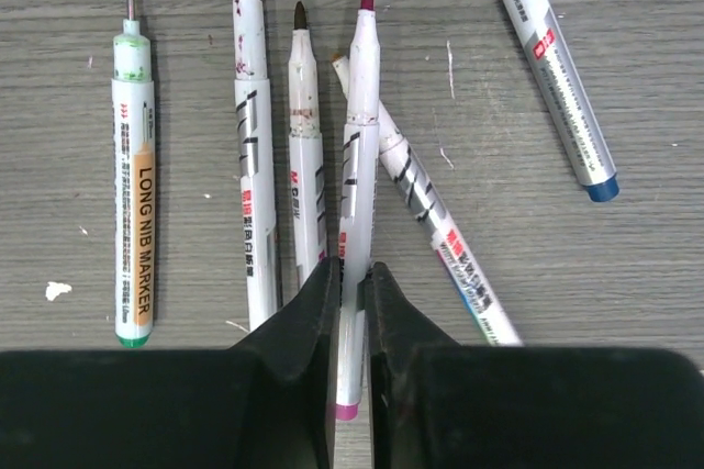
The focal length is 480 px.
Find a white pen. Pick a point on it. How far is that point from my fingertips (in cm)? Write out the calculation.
Where the fingertips would meet: at (351, 271), depth ≈ 14.9 cm
White pen: at (588, 158), depth ≈ 14.0 cm
Forward = object depth - fingertip depth = 14.0 - 14.9 = -0.9 cm
Right of the fingertips ≈ 7.0 cm
Down from the fingertips ≈ -3.4 cm
Distance = √(forward² + right² + down²) = √((-0.9)² + 7.0² + (-3.4)²) = 7.8 cm
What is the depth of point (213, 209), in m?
0.155
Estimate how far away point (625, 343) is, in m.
0.176
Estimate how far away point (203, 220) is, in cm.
15.6
